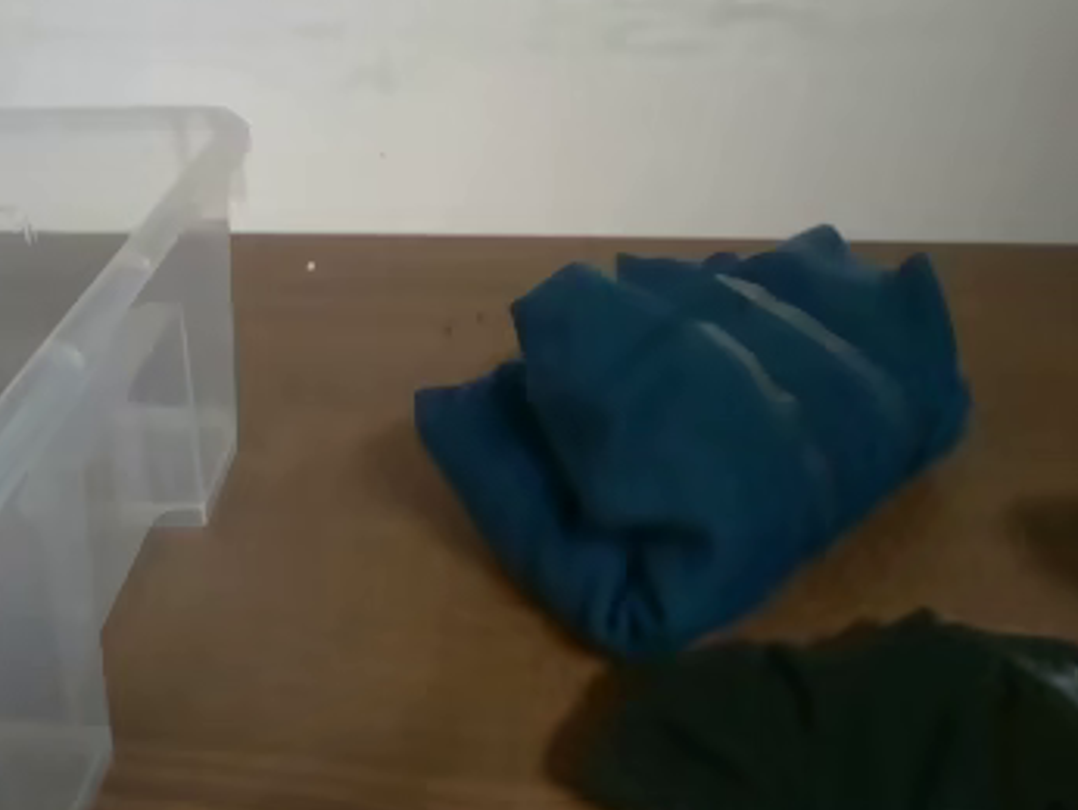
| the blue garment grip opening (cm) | 11.4 |
